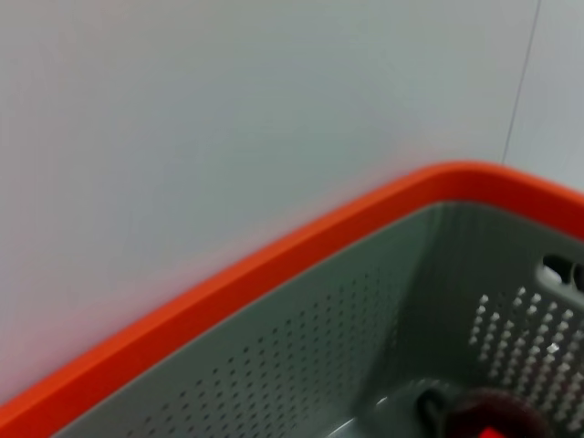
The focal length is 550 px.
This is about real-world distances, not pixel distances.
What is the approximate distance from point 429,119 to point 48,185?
0.739 ft

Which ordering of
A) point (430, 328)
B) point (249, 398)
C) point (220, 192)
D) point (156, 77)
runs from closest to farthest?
point (156, 77) < point (220, 192) < point (249, 398) < point (430, 328)

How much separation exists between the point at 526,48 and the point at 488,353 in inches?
8.40

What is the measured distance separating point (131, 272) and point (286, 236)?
0.084 m

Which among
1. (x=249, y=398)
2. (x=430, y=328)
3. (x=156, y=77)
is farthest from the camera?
(x=430, y=328)

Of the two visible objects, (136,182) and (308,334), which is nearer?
(136,182)

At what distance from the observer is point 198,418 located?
303 mm

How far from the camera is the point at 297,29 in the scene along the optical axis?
24.5 cm

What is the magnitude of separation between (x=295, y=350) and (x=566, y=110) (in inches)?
12.63

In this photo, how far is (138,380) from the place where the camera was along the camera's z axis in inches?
10.12

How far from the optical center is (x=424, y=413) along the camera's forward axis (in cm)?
40.0

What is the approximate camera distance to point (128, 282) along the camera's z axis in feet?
0.823

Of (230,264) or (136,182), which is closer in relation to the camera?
(136,182)

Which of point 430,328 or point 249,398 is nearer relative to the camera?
point 249,398

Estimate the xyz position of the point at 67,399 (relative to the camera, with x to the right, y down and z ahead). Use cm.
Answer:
(-9.1, 7.4, 23.5)

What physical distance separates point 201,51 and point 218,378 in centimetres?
16.9

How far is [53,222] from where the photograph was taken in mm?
217

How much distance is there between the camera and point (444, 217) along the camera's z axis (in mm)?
356

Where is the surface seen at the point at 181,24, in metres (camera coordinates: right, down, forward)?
(-0.039, -0.074, 0.210)

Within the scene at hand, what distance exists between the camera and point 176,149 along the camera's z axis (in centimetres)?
23.5

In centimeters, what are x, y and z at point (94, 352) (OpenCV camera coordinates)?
(-8.2, 5.6, 24.0)

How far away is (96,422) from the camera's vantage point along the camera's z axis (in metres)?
0.252

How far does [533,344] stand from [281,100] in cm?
24.3
